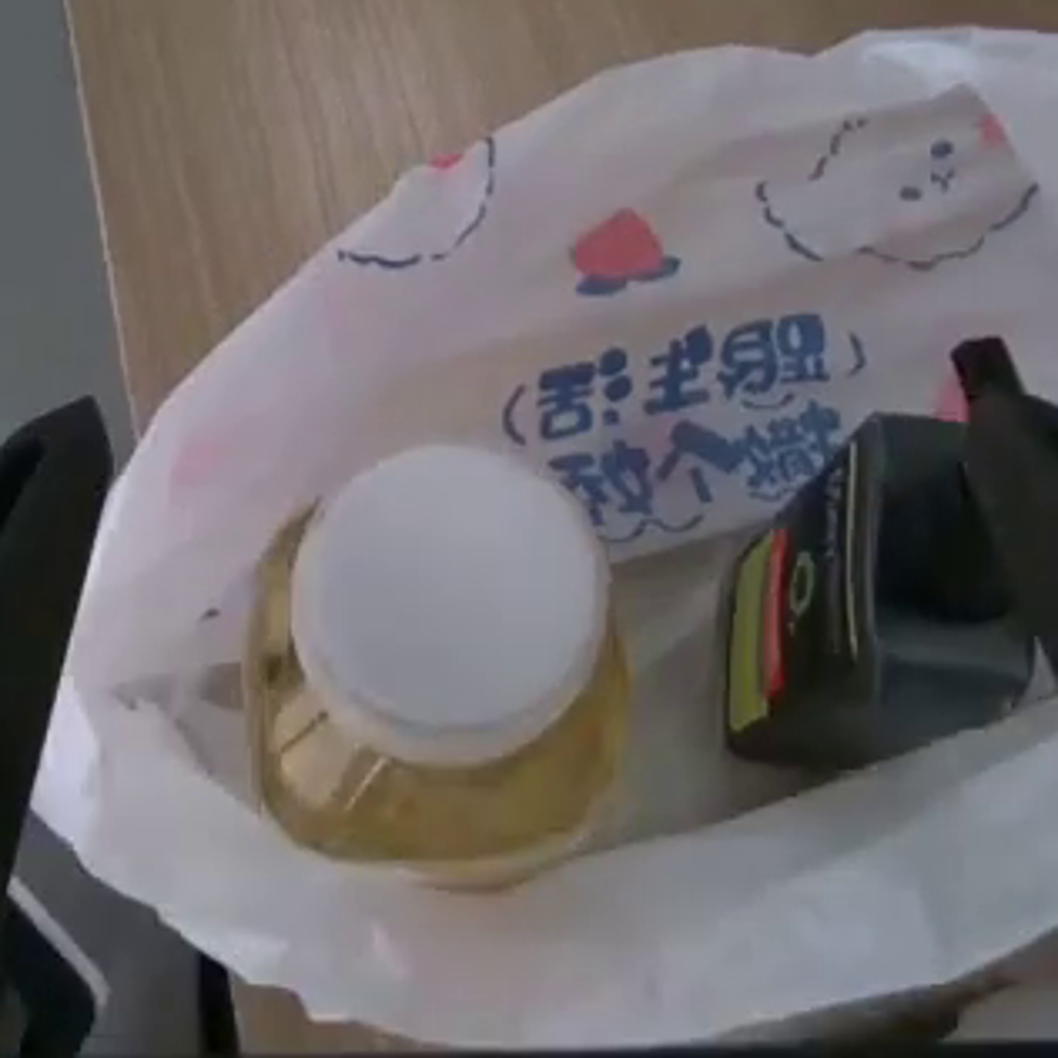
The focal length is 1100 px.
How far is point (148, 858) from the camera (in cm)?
22.7
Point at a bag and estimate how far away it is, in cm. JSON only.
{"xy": [785, 256], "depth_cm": 30.5}
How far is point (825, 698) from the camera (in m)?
0.226
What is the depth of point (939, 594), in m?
0.203
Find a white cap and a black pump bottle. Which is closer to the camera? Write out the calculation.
White cap: pixel (433, 664), depth: about 12.5 cm
Black pump bottle: pixel (875, 587), depth: about 20.7 cm
Depths: 12.5 < 20.7
Closer: white cap
